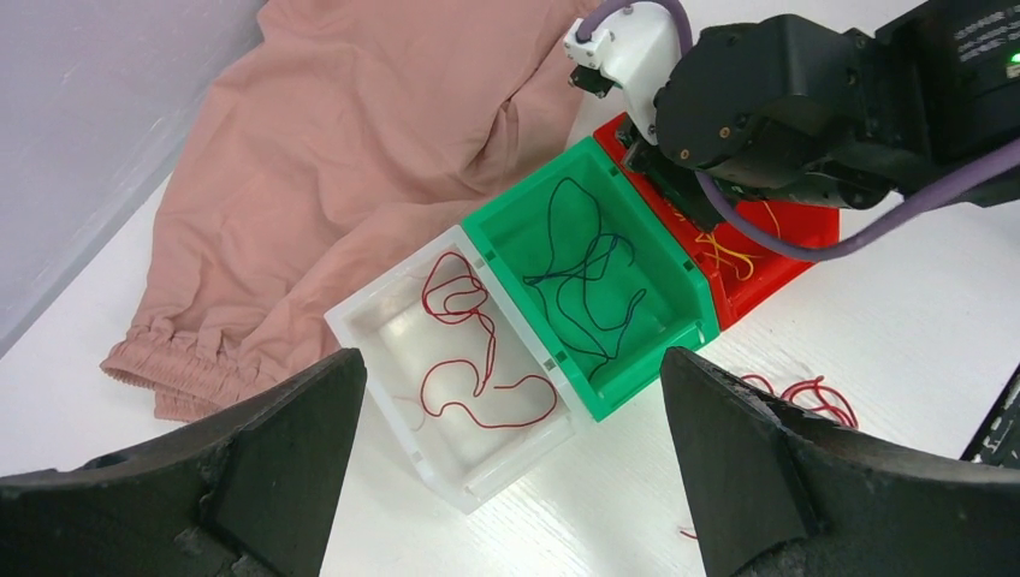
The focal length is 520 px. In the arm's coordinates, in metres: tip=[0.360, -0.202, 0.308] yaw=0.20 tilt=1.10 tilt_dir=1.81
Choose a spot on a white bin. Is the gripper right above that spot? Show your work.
White bin: pixel (469, 459)
Where the gripper would land: (545, 387)
Gap right in the picture ≈ -0.063 m
Gap up in the picture ≈ -0.058 m
Picture right, in the arm's axes = (cos(yaw), sin(yaw)) = (cos(0.20), sin(0.20)) = (0.980, 0.199)
Picture up, in the arm's axes = (-sin(yaw), cos(yaw)) = (-0.199, 0.980)
Move = gap right × picture right + gap up × picture up = -0.063 × (0.980, 0.199) + (-0.058) × (-0.199, 0.980) = (-0.050, -0.069) m
Target = tip + move = (0.360, -0.202) + (-0.050, -0.069) = (0.310, -0.271) m
Distance to move = √((-0.050)² + (-0.069)²) = 0.085 m
Lined up (within 0.02 m)? 0.085 ≥ 0.02, so no
